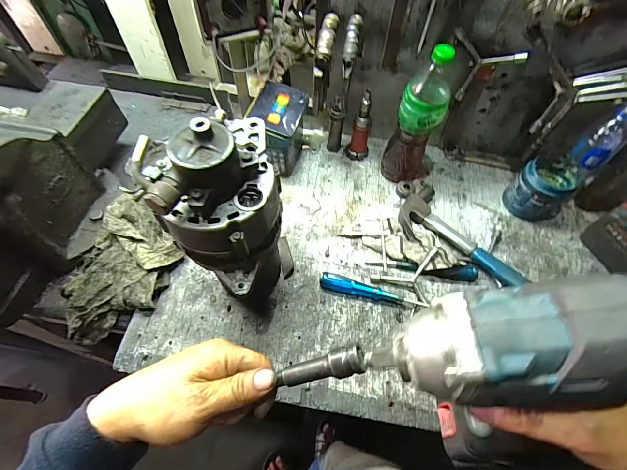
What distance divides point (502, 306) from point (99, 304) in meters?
0.58

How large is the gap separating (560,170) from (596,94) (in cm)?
15.6

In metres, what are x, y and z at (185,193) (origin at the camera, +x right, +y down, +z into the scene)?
(-0.125, -0.040, 0.313)

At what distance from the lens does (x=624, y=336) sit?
14.5cm

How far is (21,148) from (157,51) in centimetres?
55.5

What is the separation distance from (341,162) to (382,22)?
0.886 feet

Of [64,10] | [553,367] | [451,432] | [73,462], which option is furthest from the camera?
[64,10]

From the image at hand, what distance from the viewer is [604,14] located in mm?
475

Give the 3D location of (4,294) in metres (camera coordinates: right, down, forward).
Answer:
(-0.489, 0.094, 0.509)

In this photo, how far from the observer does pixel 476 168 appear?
2.361 feet

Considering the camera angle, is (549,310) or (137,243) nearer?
(549,310)

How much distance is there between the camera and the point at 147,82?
0.84 metres

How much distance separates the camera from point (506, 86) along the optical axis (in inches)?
23.66

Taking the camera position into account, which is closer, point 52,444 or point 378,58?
point 52,444

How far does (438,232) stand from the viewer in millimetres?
616

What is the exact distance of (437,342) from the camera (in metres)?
0.18

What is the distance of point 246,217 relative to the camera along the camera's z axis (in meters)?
0.34

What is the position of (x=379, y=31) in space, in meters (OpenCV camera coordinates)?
(0.112, -0.348, 0.552)

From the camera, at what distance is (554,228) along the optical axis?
64.3 cm

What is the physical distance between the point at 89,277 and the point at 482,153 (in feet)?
2.77

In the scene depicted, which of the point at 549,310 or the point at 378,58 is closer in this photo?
the point at 549,310

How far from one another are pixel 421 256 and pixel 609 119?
1.257 feet

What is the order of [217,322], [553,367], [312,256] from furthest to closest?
1. [312,256]
2. [217,322]
3. [553,367]
